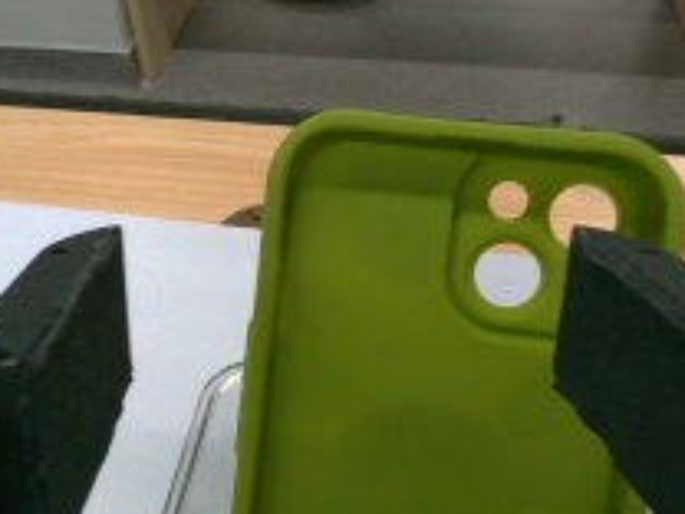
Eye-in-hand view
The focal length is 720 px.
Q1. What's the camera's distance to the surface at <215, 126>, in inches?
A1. 14.5 inches

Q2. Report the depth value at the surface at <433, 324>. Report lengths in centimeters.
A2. 14.4 centimeters

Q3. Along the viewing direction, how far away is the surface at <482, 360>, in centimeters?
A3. 14.3 centimeters

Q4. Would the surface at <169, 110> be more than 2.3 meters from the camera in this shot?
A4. no

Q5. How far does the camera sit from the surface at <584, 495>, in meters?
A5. 0.143 meters

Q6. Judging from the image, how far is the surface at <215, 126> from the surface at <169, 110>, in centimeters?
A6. 112.2 centimeters

